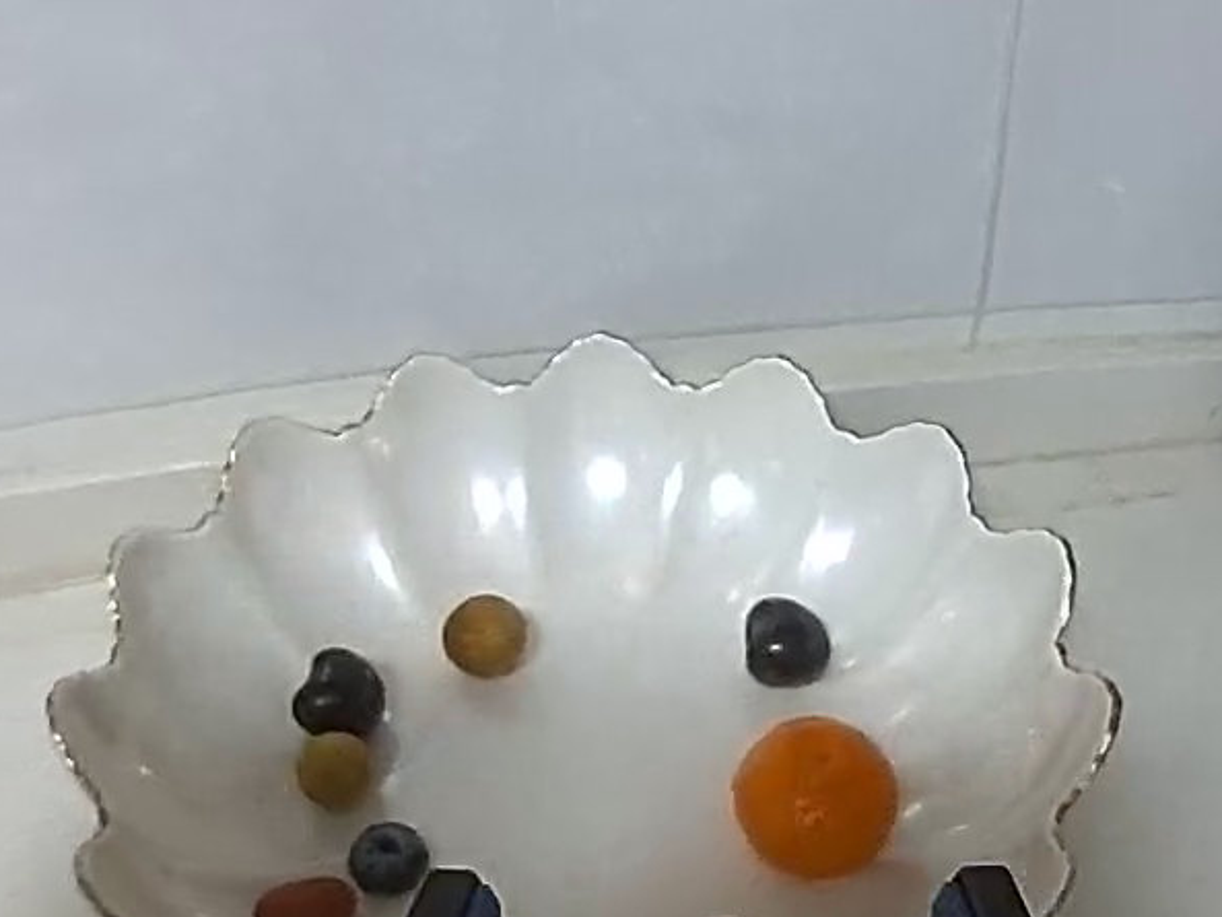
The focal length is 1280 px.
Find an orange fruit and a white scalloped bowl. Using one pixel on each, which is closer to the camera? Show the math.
Orange fruit: pixel (817, 794), depth ~ 33.5 cm
White scalloped bowl: pixel (633, 505), depth ~ 43.8 cm
Compare the depths: 33.5 < 43.8
Closer to the camera: orange fruit
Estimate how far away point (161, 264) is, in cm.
39.6
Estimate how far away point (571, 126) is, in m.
0.400
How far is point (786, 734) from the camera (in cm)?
34.8
